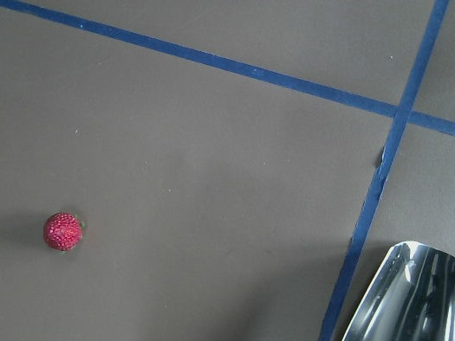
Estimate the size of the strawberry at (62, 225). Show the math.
Actual span ≈ 3.2 cm
Opposite edges: (62, 212), (62, 250)
Apparent span = 250 - 212 = 38 px
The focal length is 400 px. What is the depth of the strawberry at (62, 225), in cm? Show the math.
Distance from the camera = focal length * actual span / apparent span = 400 * 3.2 / 38 = 33.7 cm
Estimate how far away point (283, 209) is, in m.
0.324
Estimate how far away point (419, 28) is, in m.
0.316
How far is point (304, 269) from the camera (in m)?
0.318
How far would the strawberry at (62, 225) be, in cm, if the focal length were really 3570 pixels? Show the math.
Distance from the camera = focal length * actual span / apparent span = 3570 * 3.2 / 38 = 300.6 cm
